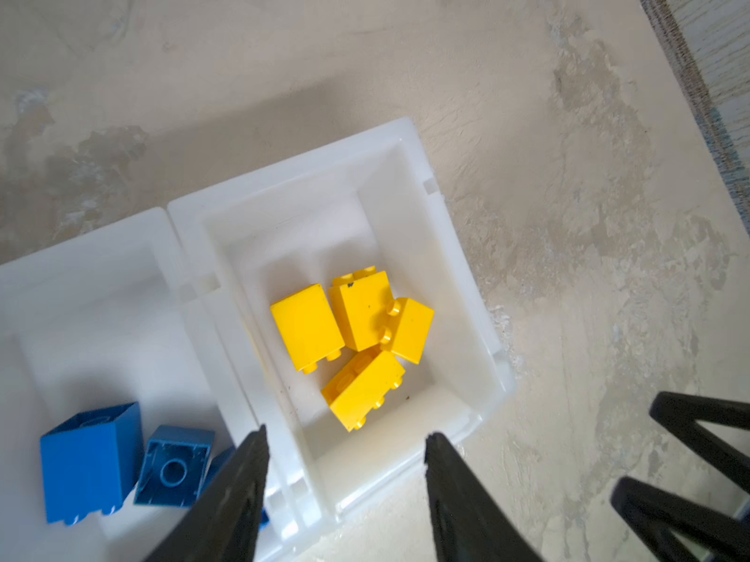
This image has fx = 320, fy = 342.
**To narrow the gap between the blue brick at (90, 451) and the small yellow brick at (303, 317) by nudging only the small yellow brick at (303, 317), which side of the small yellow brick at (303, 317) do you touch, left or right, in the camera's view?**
right

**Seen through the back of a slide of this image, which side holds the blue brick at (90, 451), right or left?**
right

